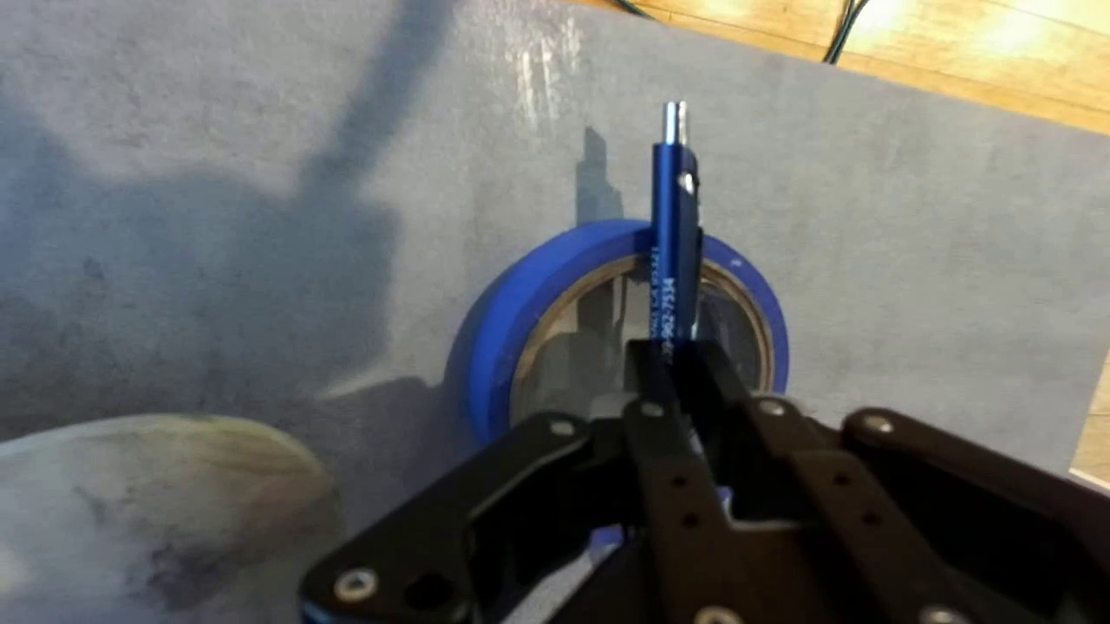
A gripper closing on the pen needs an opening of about 0.012 m.
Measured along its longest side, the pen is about 0.062 m.
